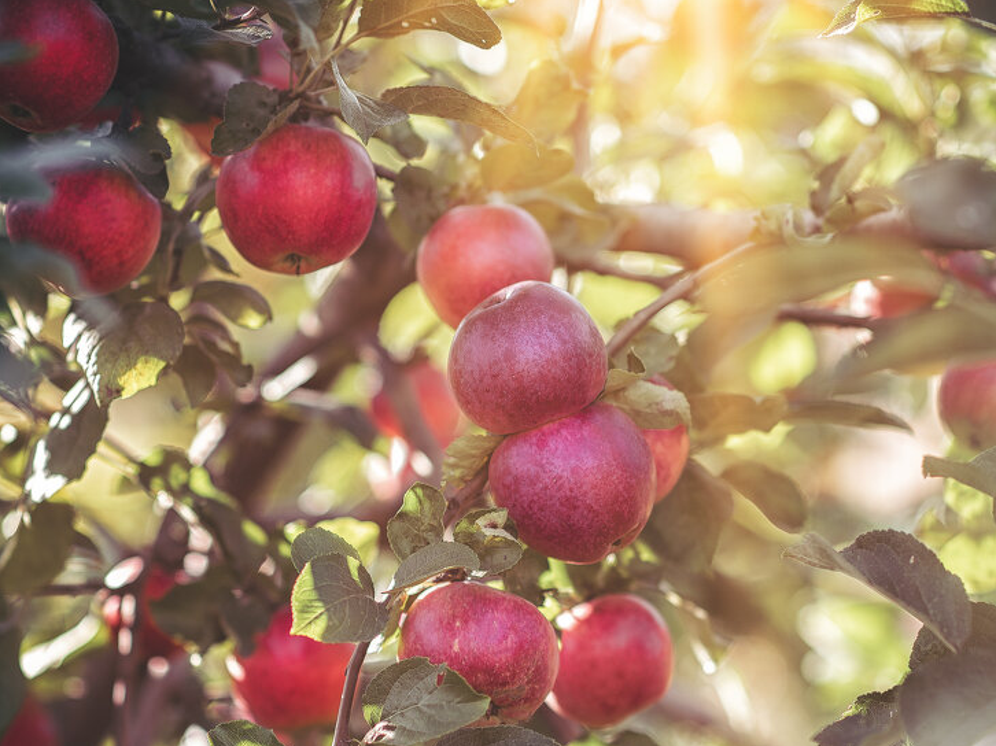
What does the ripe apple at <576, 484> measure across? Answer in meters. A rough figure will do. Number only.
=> 0.07
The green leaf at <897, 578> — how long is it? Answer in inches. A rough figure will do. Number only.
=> 3
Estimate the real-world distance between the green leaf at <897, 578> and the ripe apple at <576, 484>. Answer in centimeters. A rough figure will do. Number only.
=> 15
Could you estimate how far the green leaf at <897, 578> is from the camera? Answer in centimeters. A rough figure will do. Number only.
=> 51
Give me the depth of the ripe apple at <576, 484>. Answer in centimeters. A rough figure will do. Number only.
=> 53
